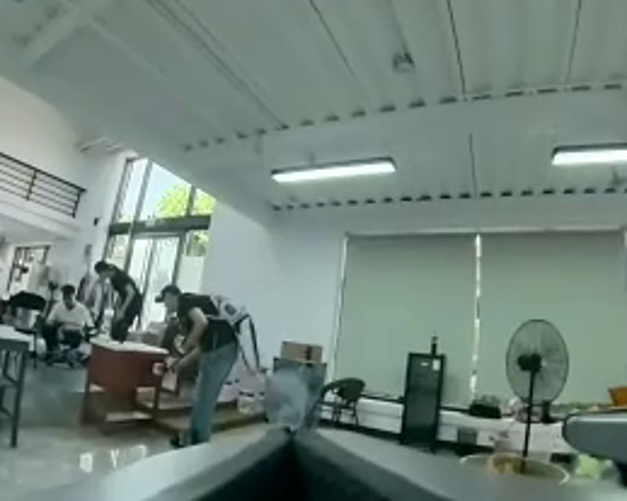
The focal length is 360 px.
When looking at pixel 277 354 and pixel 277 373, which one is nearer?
pixel 277 373

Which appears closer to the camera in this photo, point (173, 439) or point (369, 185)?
point (173, 439)

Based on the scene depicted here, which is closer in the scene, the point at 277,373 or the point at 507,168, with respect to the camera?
the point at 507,168

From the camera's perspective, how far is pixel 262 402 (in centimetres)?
460.6

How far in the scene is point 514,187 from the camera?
3964mm

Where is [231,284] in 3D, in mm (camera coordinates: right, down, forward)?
(-1316, 549, 5749)

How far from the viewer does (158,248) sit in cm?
603.6

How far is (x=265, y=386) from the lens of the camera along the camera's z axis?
466.9 centimetres

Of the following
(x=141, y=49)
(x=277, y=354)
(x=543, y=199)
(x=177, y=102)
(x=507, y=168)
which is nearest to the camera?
(x=141, y=49)

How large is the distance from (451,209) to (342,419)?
3.055 meters

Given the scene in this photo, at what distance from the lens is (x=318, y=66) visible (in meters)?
2.495

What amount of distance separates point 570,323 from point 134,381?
4.823 meters

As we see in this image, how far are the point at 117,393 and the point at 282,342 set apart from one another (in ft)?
8.437

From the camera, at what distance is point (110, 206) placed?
596.4cm

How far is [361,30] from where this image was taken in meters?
2.115

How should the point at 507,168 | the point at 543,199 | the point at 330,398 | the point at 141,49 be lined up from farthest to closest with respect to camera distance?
the point at 330,398, the point at 543,199, the point at 507,168, the point at 141,49

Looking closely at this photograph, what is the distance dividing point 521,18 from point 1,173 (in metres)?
7.105

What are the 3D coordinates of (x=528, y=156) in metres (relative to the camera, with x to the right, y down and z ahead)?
(2.110, -0.911, 3.266)

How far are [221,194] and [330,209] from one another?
1.610 metres

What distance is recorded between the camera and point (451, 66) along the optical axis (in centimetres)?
231.7

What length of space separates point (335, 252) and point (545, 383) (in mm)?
3086

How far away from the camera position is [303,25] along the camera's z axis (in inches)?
83.71

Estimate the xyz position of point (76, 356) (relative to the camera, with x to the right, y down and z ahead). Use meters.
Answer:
(-3.074, 1.413, 4.132)
